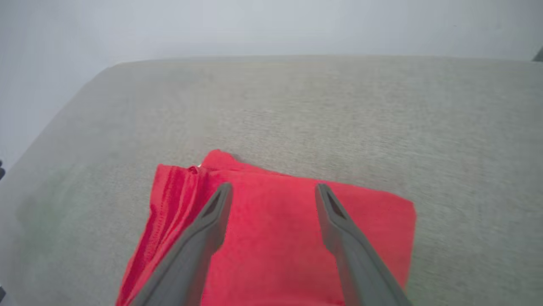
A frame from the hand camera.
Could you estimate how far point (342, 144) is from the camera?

approximately 22.0 centimeters

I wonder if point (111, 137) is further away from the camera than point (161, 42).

no

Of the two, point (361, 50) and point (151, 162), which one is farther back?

point (361, 50)

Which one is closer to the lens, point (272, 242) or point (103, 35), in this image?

point (272, 242)

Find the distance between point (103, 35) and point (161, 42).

approximately 26.1 centimeters

